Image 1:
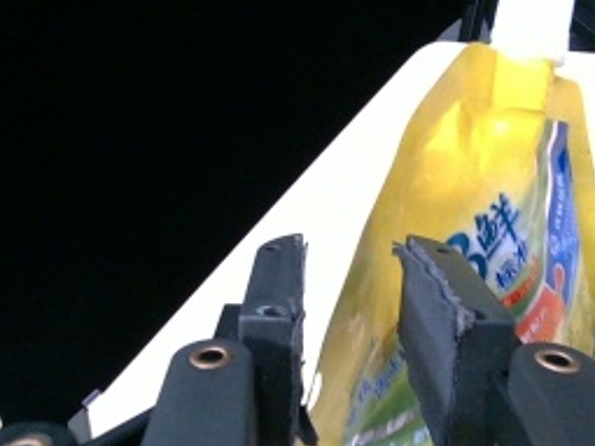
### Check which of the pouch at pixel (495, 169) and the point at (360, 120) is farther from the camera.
point at (360, 120)

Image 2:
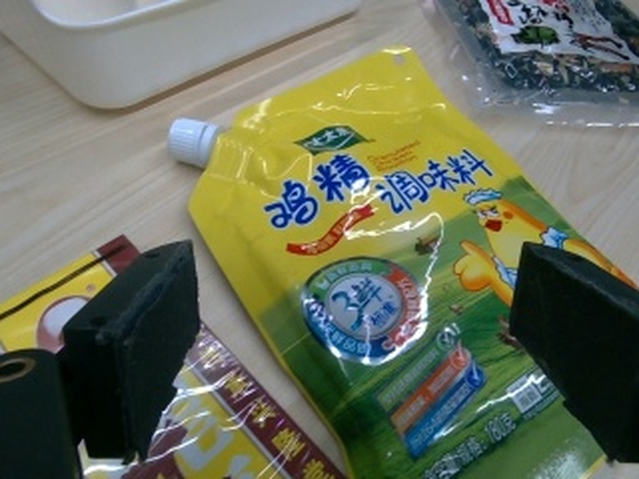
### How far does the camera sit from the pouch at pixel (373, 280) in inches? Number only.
6.2

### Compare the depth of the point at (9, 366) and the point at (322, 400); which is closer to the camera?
point at (9, 366)

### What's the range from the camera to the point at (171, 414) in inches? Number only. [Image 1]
2.4

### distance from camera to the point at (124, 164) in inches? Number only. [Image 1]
38.1

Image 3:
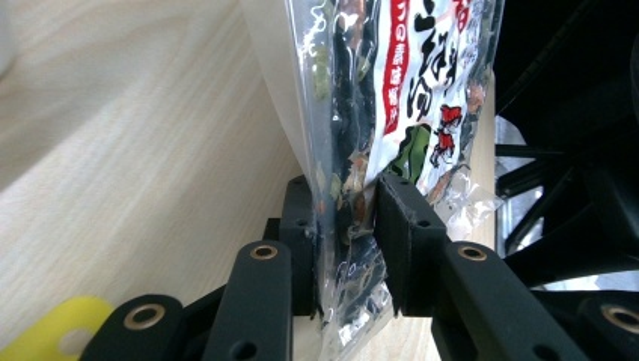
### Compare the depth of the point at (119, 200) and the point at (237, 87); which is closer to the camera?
point at (119, 200)

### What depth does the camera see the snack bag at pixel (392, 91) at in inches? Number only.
3.9

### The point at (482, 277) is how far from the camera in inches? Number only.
2.4

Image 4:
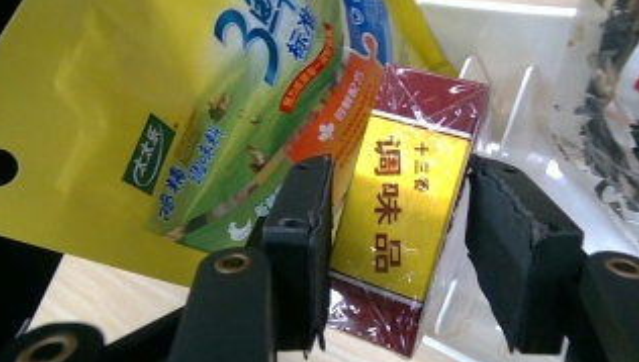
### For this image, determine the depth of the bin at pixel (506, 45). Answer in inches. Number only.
7.3

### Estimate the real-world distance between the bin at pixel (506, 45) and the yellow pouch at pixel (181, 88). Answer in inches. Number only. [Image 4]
5.7

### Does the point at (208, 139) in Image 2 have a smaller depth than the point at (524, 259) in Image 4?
No

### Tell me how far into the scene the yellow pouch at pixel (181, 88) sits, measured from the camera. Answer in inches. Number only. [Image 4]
4.3

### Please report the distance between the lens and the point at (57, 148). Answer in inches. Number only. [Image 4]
3.4

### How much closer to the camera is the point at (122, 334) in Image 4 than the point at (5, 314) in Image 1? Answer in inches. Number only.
22.3

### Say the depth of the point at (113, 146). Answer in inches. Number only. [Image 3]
5.1

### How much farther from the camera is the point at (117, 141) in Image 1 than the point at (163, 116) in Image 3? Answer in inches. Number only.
31.6

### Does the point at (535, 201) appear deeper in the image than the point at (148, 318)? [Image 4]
No

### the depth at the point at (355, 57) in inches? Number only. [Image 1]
47.5

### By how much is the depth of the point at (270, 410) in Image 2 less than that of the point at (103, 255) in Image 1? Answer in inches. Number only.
34.6

